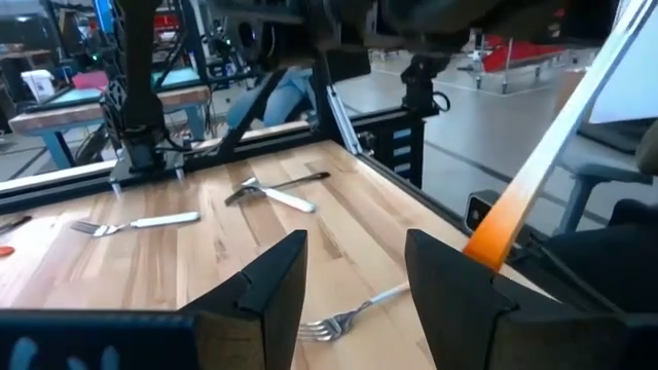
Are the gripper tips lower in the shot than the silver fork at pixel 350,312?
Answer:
no
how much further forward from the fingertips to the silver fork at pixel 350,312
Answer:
about 145 mm
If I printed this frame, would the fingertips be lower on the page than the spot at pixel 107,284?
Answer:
no
